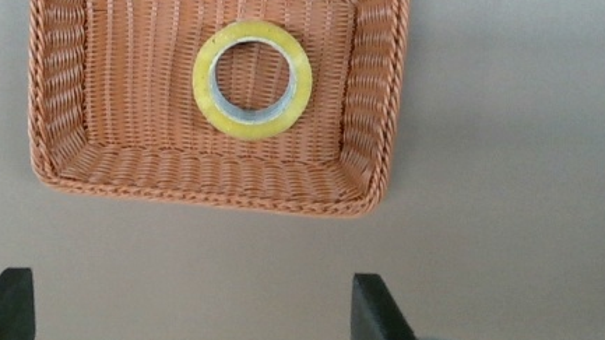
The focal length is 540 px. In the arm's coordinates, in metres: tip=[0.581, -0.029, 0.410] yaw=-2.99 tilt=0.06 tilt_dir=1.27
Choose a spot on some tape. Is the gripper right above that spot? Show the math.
Tape: pixel (243, 123)
Spot straight below the gripper: (227, 109)
Gap right in the image ≈ 0.015 m
Gap up in the image ≈ -0.012 m
Image right, in the arm's axes = (cos(yaw), sin(yaw)) = (cos(-2.99), sin(-2.99)) = (-0.989, -0.151)
Image up, in the arm's axes = (-sin(yaw), cos(yaw)) = (0.151, -0.989)
Move = gap right × image right + gap up × image up = 0.015 × (-0.989, -0.151) + (-0.012) × (0.151, -0.989) = (-0.017, 0.010) m
New position = tip + move = (0.581, -0.029) + (-0.017, 0.010) = (0.564, -0.019) m
Length of the move = √((-0.017)² + 0.010²) = 0.01972 m
Lined up (within 0.02 m)? 0.01972 < 0.02, so yes
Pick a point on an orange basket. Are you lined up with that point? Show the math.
Orange basket: pixel (126, 9)
Spot straight below the gripper: (227, 109)
Gap right in the image ≈ -0.102 m
Gap up in the image ≈ 0.098 m
Image right, in the arm's axes = (cos(yaw), sin(yaw)) = (cos(-2.99), sin(-2.99)) = (-0.989, -0.151)
Image up, in the arm's axes = (-sin(yaw), cos(yaw)) = (0.151, -0.989)
Move = gap right × image right + gap up × image up = -0.102 × (-0.989, -0.151) + 0.098 × (0.151, -0.989) = (0.116, -0.082) m
New position = tip + move = (0.581, -0.029) + (0.116, -0.082) = (0.697, -0.111) m
Length of the move = √(0.116² + (-0.082)²) = 0.142 m
Lined up (within 0.02 m)? 0.142 ≥ 0.02, so no
